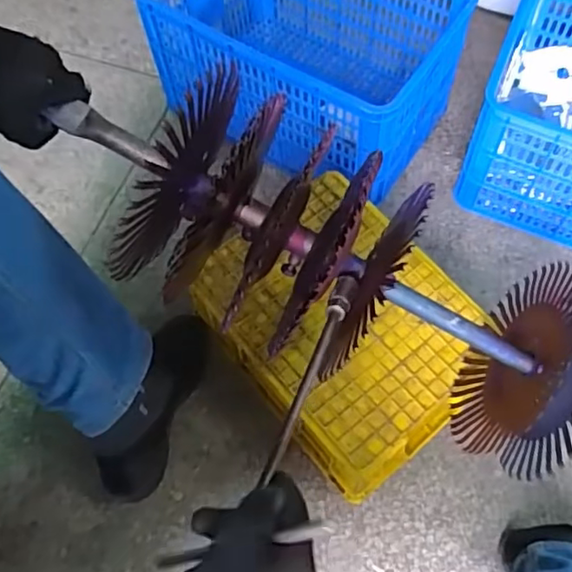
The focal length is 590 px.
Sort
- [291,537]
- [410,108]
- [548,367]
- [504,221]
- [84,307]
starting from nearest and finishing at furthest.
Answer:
1. [291,537]
2. [548,367]
3. [84,307]
4. [410,108]
5. [504,221]

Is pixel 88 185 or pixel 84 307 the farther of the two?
pixel 88 185

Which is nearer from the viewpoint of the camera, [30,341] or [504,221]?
[30,341]

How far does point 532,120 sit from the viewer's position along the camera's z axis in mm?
772

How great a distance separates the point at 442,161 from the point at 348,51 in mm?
294

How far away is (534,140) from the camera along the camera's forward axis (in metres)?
0.792

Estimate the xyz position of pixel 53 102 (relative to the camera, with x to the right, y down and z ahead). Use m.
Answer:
(-0.219, -0.176, 0.605)

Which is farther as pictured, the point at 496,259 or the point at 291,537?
the point at 496,259

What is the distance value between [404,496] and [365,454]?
0.145 m

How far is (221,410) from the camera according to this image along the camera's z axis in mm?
879

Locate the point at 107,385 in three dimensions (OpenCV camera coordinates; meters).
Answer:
(-0.196, 0.112, 0.700)

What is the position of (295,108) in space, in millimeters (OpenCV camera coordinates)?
(18, -266, 886)

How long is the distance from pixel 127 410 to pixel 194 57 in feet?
1.728

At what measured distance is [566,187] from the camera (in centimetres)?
83.8

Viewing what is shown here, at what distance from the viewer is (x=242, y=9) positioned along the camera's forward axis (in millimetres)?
1151

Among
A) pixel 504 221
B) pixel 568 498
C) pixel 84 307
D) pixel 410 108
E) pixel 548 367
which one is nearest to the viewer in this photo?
pixel 548 367

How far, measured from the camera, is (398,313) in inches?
30.74

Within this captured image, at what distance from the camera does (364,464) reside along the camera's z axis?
70.1 cm

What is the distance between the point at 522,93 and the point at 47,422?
90.1 cm

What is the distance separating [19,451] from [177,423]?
205 mm

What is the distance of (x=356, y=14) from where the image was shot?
41.89 inches

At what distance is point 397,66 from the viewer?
1.088 meters

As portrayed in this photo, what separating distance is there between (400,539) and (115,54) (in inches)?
38.73
